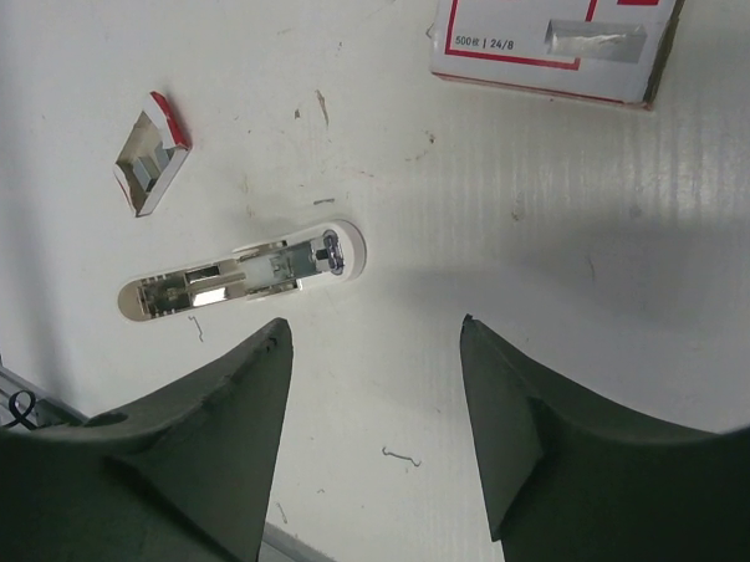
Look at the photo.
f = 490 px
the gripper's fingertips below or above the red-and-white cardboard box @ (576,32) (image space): below
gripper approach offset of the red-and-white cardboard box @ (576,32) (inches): 2
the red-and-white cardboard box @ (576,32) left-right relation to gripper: right
